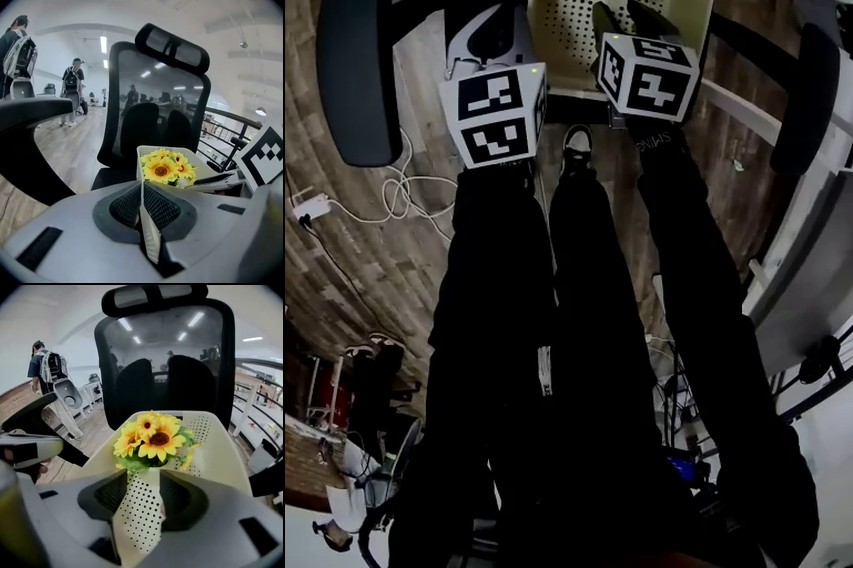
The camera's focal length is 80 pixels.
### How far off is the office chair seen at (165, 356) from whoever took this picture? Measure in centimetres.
About 19.2 centimeters

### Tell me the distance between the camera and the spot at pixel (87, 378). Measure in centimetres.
About 251.5 centimeters

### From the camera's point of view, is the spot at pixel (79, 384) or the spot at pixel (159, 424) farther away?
The spot at pixel (79, 384)

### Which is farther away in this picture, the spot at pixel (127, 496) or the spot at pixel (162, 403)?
The spot at pixel (162, 403)

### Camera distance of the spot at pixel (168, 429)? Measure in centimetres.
About 14.5 centimeters

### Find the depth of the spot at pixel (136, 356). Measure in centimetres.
About 21.9 centimeters

